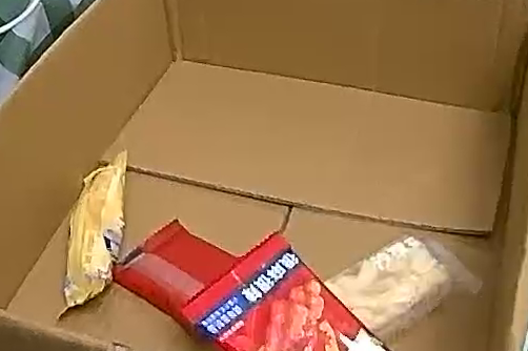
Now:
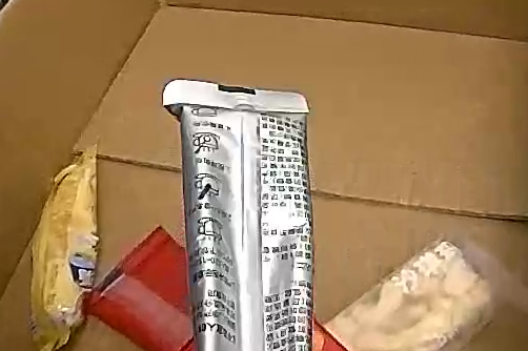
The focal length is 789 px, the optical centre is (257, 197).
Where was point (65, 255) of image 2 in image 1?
[100, 229]
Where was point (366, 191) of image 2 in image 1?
[345, 207]
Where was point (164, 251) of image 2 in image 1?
[179, 238]
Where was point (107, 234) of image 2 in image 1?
[131, 222]
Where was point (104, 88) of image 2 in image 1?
[128, 116]
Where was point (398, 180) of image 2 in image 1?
[371, 201]
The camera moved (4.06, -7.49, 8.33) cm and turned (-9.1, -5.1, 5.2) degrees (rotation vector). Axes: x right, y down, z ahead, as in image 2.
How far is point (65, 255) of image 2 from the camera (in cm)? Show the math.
Match in image 1: (100, 229)
Lens distortion: small
Without the rotation = (100, 229) rotated by (9.1, 5.1, -5.2) degrees = (169, 115)
Shift in y = 115 − 255 = -140 px
Pixels from centre = 115 − 197 = -82 px
Depth = (focal length × move down − pixels from centre × move ahead) / shift = (789 × (-7.49) − (-82) × 8.33) / (-140) = (-5909.61 − (-683.06)) / (-140) = -5226.55 / (-140) = 37.3 cm
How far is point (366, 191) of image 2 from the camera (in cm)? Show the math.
Match in image 1: (345, 207)
Lens distortion: small
Without the rotation = (345, 207) rotated by (9.1, 5.1, -5.2) degrees = (413, 69)
Shift in y = 69 − 191 = -122 px
Pixels from centre = 69 − 197 = -128 px
Depth = (focal length × move down − pixels from centre × move ahead) / shift = (789 × (-7.49) − (-128) × 8.33) / (-122) = (-5909.61 − (-1066.24)) / (-122) = -4843.37 / (-122) = 39.7 cm
